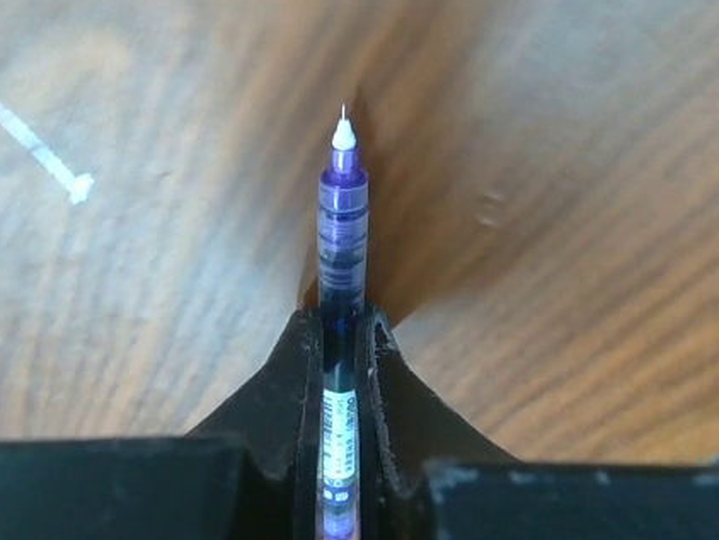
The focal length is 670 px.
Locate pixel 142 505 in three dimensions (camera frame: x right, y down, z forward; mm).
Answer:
(-10, 11, 32)

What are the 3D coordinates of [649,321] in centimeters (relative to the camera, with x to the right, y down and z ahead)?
(6.5, 1.1, 15.1)

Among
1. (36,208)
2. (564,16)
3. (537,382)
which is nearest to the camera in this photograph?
(564,16)

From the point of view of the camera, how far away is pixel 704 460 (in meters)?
0.17

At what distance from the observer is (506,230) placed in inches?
5.47

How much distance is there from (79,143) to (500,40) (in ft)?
0.27

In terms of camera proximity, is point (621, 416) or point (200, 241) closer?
point (200, 241)

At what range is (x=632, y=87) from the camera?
0.12m

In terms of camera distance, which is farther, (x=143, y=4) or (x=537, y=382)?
(x=537, y=382)

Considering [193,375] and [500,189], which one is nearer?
[500,189]

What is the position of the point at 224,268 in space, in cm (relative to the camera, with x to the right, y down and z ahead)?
(-3.0, 0.0, 14.6)

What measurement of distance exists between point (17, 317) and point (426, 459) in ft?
0.39

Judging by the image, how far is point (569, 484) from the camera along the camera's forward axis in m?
0.03

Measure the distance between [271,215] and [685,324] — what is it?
9.5cm

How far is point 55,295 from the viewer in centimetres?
15.1

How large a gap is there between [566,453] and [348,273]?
0.273 feet

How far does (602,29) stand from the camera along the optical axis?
0.12 meters

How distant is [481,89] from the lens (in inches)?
4.83

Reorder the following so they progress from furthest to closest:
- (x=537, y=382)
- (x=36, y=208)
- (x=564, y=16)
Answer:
(x=537, y=382) → (x=36, y=208) → (x=564, y=16)

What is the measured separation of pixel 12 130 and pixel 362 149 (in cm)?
6.9

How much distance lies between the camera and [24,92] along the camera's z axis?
125 mm

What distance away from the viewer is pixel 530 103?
0.12 metres

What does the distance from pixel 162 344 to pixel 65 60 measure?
6.8cm
